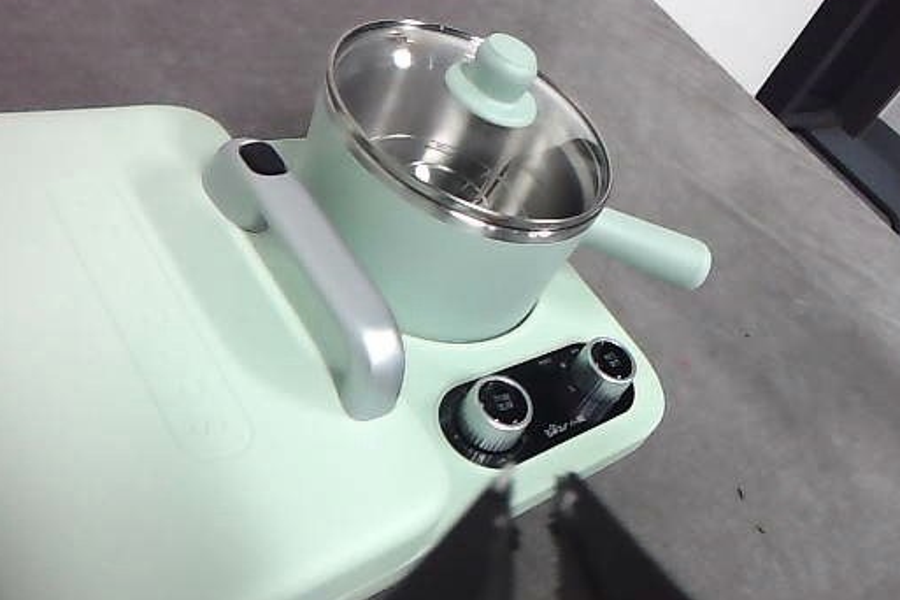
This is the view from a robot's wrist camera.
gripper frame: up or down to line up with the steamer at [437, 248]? The gripper should go down.
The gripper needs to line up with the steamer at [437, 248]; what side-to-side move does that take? I'd say 4.7 cm left.
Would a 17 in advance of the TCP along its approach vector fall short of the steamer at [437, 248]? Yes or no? No
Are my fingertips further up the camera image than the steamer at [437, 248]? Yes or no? No.
